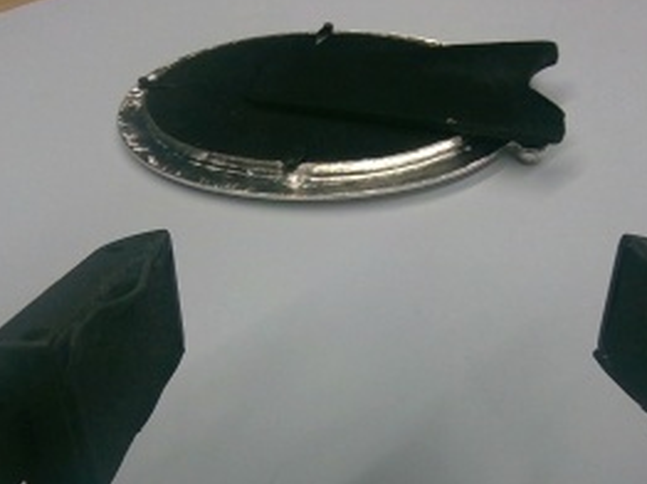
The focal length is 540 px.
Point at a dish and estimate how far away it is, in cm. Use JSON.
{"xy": [253, 176], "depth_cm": 19.7}
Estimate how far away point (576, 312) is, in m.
0.16
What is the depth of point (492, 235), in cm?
17.9
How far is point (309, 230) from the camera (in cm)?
18.3
